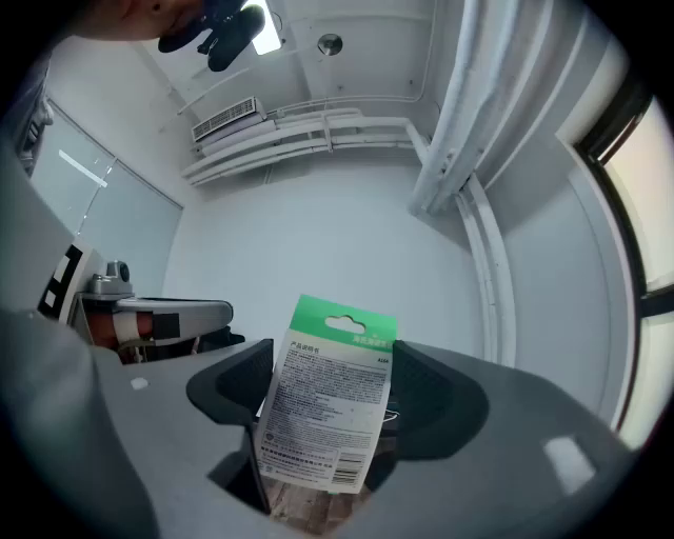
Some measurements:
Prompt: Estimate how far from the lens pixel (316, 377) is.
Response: 7.4 centimetres

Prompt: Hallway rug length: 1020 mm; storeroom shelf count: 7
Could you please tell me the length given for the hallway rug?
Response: 1020 mm

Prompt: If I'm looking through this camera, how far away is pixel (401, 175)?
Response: 148.0 centimetres

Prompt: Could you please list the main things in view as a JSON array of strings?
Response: ["printed package with a green top", "dark gripper fingers", "white pipes", "air conditioner-like unit", "ceiling light", "white wall", "dark-framed window", "part of a person"]

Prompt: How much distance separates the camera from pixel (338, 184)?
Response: 153.4 centimetres

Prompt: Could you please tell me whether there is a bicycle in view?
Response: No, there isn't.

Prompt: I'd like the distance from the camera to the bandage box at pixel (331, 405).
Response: 6.8 centimetres

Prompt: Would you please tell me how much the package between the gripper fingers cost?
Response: I'm sorry, but the photo doesn't show what the package cost.

